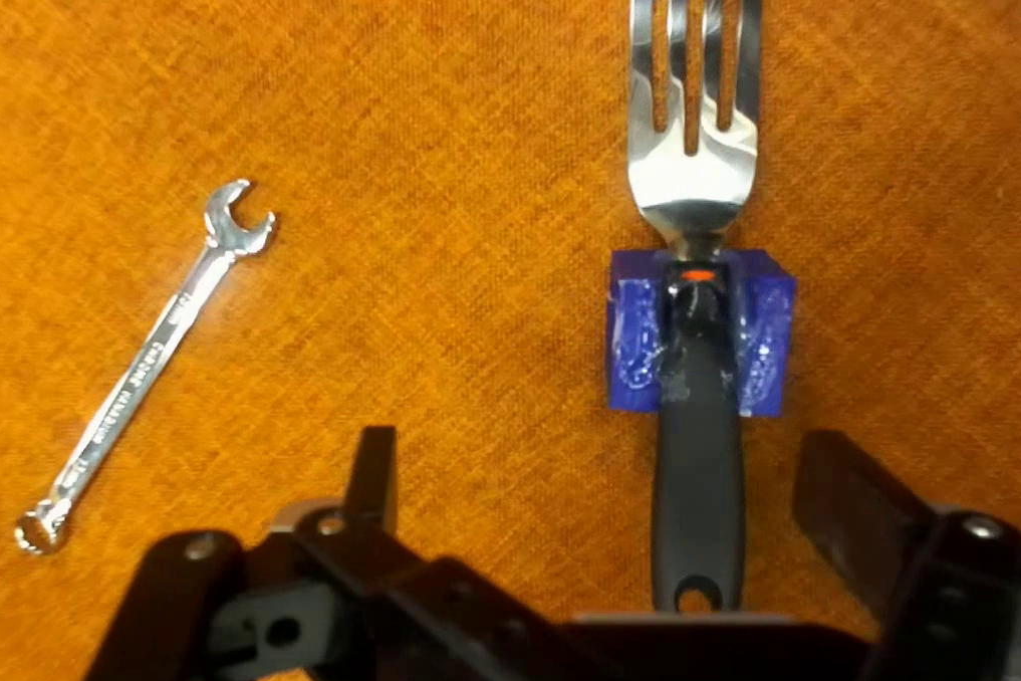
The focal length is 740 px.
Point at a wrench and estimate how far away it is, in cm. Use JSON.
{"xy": [131, 371], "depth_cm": 27.9}
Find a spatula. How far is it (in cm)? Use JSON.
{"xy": [701, 401], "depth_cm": 20.6}
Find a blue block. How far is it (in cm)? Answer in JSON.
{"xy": [634, 341], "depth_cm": 21.4}
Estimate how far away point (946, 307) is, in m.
0.245
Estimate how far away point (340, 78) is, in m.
0.263
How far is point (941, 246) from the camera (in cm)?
24.4
